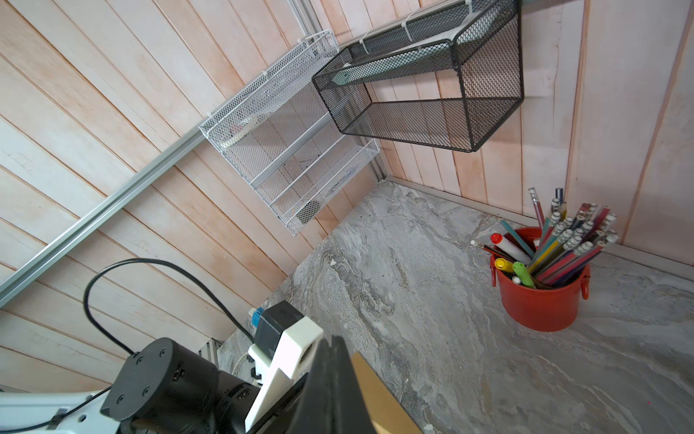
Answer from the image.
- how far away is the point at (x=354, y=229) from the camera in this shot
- 731 mm.
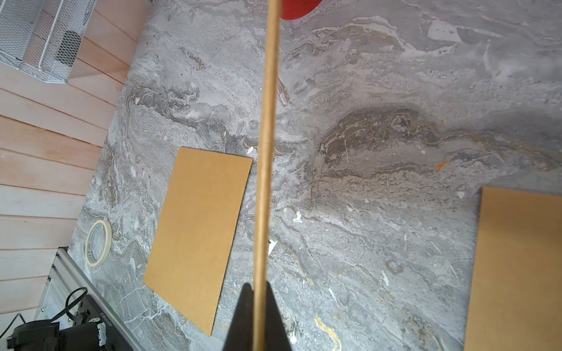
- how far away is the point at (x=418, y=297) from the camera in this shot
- 219 mm.
